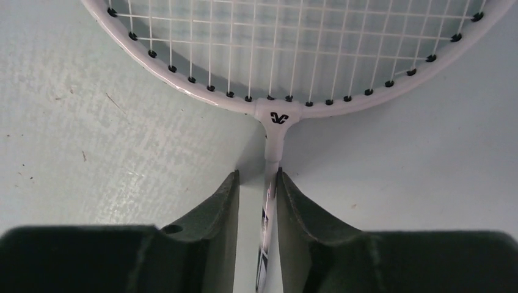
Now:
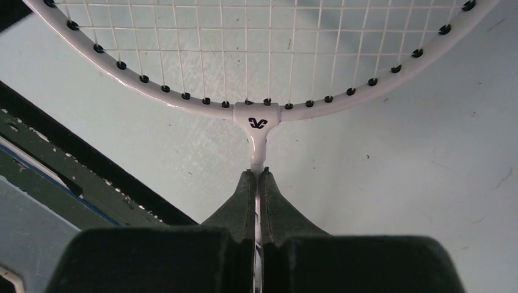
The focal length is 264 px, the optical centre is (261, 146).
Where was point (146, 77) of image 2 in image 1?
moved
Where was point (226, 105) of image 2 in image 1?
moved
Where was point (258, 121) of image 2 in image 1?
moved
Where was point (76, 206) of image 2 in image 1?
out of view
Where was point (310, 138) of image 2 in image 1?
hidden
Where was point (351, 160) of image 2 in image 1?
hidden
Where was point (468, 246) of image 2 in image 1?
out of view
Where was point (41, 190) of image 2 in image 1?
out of view
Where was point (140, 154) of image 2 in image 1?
out of view
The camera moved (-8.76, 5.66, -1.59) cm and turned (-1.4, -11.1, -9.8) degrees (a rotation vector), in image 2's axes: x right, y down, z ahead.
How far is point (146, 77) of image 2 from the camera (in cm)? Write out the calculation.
Same point in image 1: it moved, so can't triangulate
Estimated depth ≈ 11.3 cm
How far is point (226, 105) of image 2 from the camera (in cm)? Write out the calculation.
Same point in image 1: it moved, so can't triangulate
Estimated depth ≈ 11.8 cm
